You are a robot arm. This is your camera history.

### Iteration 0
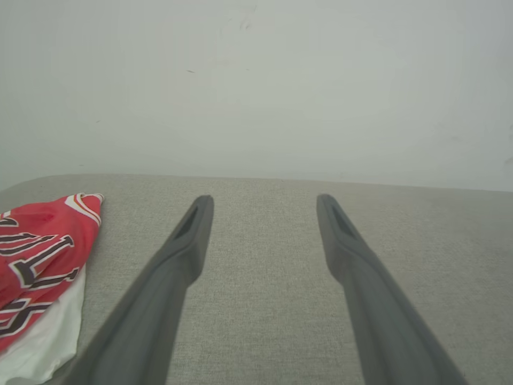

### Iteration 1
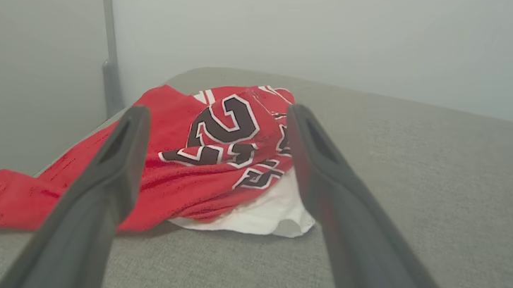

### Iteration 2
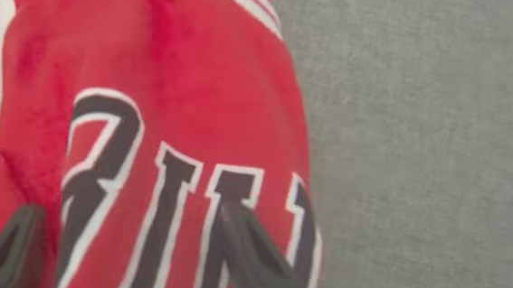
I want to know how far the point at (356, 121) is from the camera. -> ~19.2cm
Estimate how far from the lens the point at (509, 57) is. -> ~22.3cm
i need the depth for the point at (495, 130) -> ~20.3cm
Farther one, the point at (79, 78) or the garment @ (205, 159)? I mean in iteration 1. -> the point at (79, 78)
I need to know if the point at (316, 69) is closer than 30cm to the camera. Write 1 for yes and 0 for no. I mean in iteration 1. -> 0
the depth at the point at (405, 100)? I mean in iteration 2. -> ~20.1cm
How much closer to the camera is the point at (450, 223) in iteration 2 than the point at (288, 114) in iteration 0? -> 40.1cm
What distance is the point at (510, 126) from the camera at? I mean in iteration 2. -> ~20.5cm
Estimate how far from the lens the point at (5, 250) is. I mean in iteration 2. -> ~7.7cm
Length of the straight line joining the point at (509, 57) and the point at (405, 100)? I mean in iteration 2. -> ~5.7cm
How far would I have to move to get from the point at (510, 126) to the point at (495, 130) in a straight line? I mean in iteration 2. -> ~0.7cm
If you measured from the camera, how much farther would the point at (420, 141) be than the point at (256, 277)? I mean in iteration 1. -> ~14.3cm
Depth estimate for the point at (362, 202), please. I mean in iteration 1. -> ~7.5cm
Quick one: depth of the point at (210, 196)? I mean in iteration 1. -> ~28.0cm
